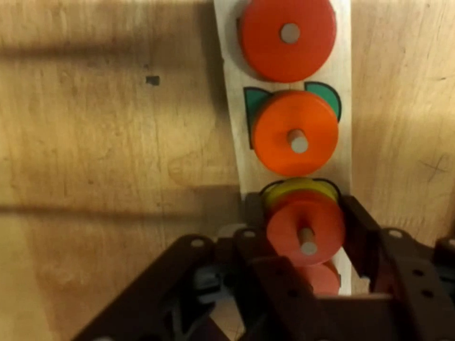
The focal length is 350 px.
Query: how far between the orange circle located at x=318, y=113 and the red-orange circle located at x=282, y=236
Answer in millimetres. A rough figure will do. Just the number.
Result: 54
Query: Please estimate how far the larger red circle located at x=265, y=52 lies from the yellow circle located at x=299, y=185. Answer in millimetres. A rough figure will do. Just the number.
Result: 59
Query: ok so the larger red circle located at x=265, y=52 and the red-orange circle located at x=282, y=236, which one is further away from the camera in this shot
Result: red-orange circle
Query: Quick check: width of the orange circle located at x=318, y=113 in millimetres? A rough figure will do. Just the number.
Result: 35
